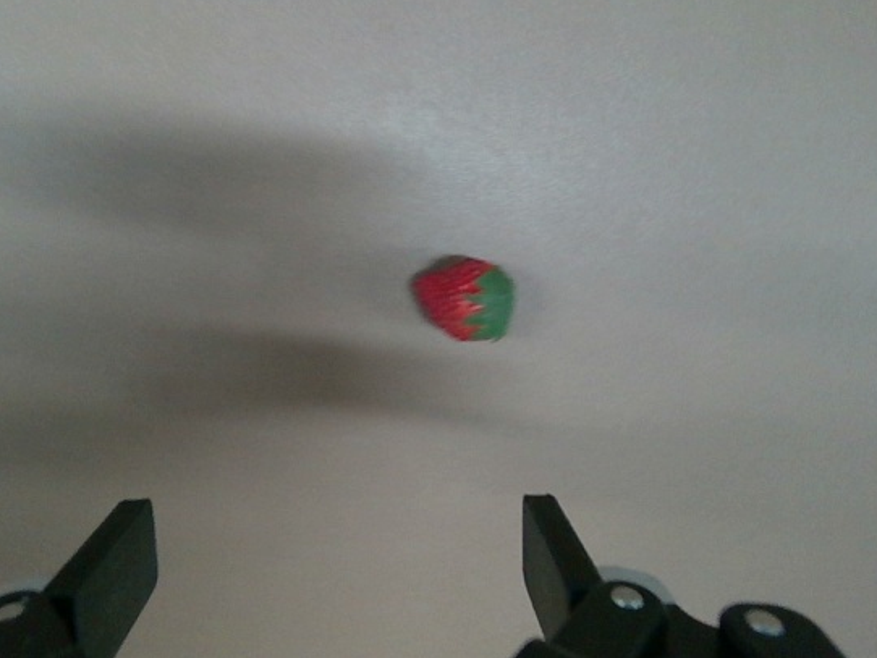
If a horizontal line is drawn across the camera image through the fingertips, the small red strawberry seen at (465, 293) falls above it.
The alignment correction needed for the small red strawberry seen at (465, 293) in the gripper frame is 0.042 meters to the right and 0.047 meters up.
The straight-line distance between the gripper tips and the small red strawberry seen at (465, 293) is 0.093 meters.
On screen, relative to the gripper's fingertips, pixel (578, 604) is lower.
